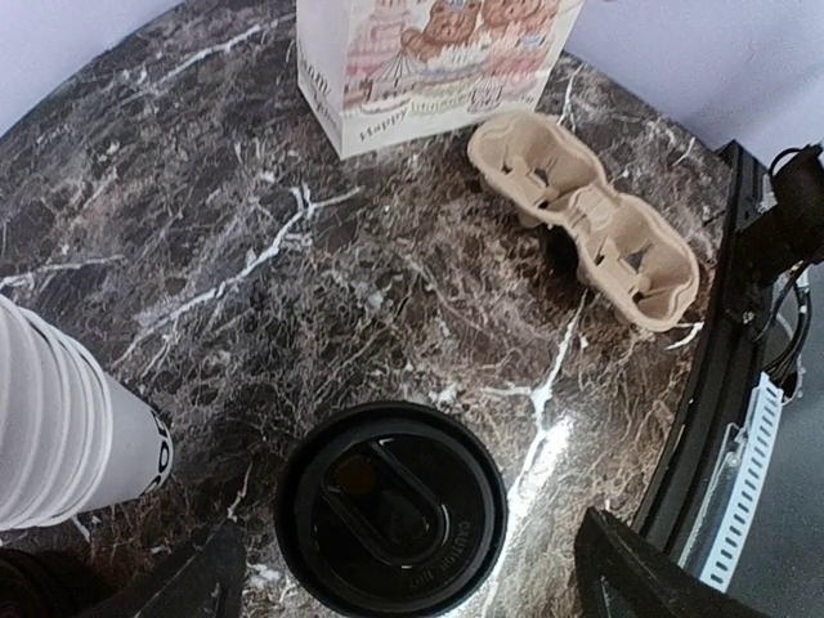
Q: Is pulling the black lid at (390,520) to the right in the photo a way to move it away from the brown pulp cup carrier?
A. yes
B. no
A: B
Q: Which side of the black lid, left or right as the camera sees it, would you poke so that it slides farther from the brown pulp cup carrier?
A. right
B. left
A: A
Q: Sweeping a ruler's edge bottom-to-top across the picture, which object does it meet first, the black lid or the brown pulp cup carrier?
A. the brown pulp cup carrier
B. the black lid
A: B
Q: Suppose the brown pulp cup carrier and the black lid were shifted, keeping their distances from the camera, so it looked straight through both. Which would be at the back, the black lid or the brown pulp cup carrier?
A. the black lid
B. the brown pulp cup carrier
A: B
